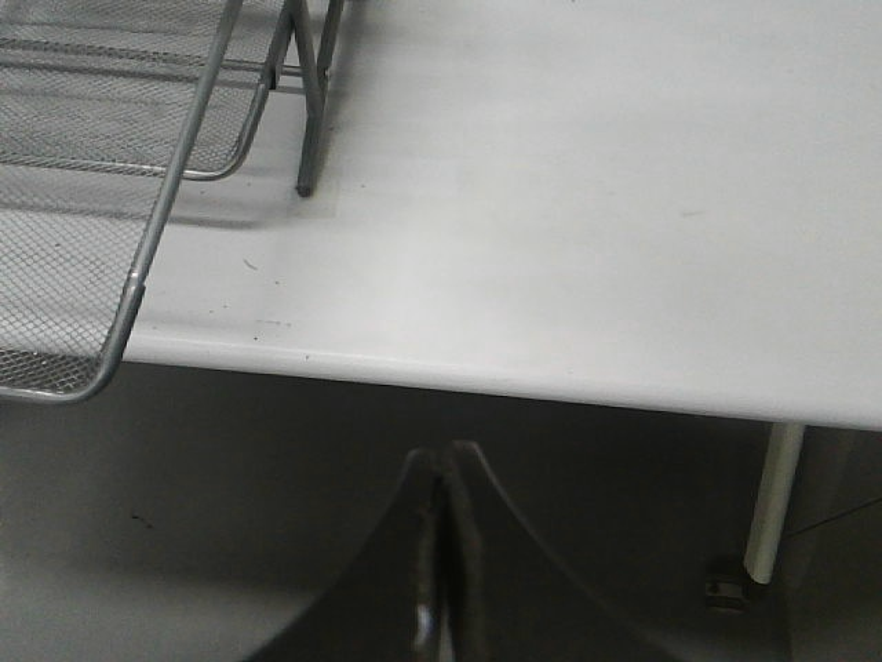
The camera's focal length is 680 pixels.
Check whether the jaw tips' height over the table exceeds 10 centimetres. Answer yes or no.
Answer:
yes
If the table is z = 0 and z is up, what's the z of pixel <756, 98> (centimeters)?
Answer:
roughly 0.0 centimetres
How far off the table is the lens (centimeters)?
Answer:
roughly 34.5 centimetres
